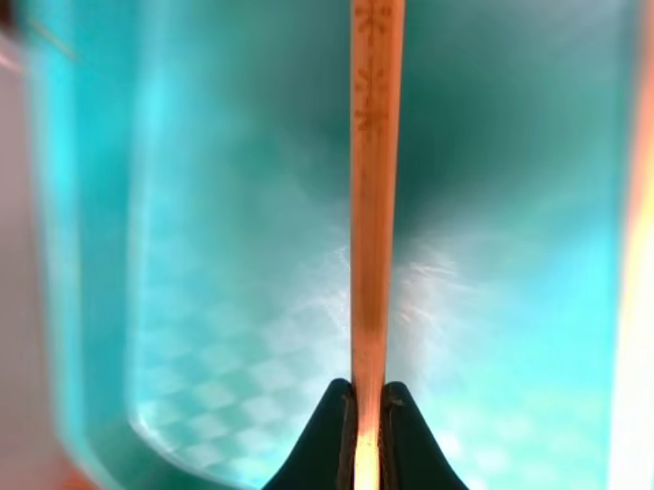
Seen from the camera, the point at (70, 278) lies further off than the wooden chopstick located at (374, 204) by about 1.1 inches.
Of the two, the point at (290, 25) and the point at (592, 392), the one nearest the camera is the point at (290, 25).
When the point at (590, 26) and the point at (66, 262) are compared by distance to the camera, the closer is the point at (590, 26).
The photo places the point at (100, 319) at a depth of 5.9 inches.
